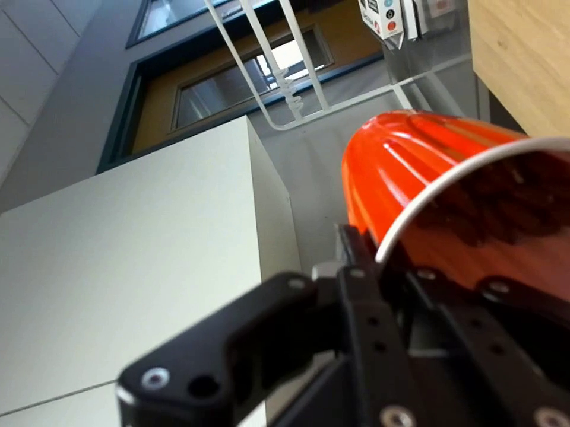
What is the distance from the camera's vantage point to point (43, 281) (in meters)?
0.921

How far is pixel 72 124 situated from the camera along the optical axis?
2073 millimetres

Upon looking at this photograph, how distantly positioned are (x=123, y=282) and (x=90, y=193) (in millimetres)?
333

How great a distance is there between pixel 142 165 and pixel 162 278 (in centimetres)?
37.9

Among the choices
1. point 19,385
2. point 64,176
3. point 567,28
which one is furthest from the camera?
point 64,176

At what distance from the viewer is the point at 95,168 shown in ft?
5.894

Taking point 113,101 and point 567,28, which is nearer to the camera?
point 567,28

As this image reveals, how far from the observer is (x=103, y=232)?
96.8cm

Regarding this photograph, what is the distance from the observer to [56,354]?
78.5 cm

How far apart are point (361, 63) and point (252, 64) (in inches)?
24.50

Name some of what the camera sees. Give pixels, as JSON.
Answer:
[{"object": "orange cup", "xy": [401, 158]}]

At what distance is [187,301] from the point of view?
0.784 meters

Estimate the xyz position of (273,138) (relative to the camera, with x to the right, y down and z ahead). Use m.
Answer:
(-0.046, -0.294, 1.701)

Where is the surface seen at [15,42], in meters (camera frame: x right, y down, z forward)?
(-1.293, -0.821, 2.076)

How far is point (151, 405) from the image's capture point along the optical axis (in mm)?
79

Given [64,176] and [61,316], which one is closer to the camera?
[61,316]

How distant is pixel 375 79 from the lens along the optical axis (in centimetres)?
171.9
